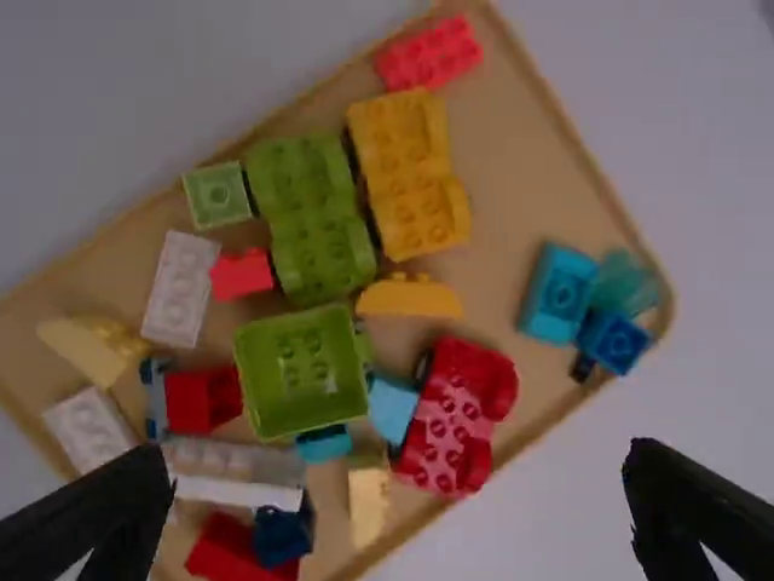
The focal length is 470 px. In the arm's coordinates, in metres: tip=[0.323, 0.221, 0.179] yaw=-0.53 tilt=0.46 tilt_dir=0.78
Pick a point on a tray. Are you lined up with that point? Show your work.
Tray: pixel (532, 159)
Where the gripper would land: (361, 353)
Gap right in the image ≈ 0.116 m
Gap up in the image ≈ 0.121 m
Image right, in the arm's axes = (cos(yaw), sin(yaw)) = (cos(-0.53), sin(-0.53)) = (0.863, -0.506)
Image up, in the arm's axes = (-sin(yaw), cos(yaw)) = (0.506, 0.863)
Move = gap right × image right + gap up × image up = 0.116 × (0.863, -0.506) + 0.121 × (0.506, 0.863) = (0.161, 0.046) m
New position = tip + move = (0.323, 0.221) + (0.161, 0.046) = (0.484, 0.267) m
Distance to move = √(0.161² + 0.046²) = 0.167 m
Lined up (within 0.02 m)? 0.167 ≥ 0.02, so no
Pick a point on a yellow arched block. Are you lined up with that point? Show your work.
Yellow arched block: pixel (410, 299)
Where the gripper would land: (361, 353)
Gap right in the image ≈ 0.029 m
Gap up in the image ≈ 0.030 m
Image right, in the arm's axes = (cos(yaw), sin(yaw)) = (cos(-0.53), sin(-0.53)) = (0.863, -0.506)
Image up, in the arm's axes = (-sin(yaw), cos(yaw)) = (0.506, 0.863)
Move = gap right × image right + gap up × image up = 0.029 × (0.863, -0.506) + 0.030 × (0.506, 0.863) = (0.040, 0.011) m
New position = tip + move = (0.323, 0.221) + (0.040, 0.011) = (0.363, 0.232) m
Distance to move = √(0.040² + 0.011²) = 0.041 m
Lined up (within 0.02 m)? 0.041 ≥ 0.02, so no
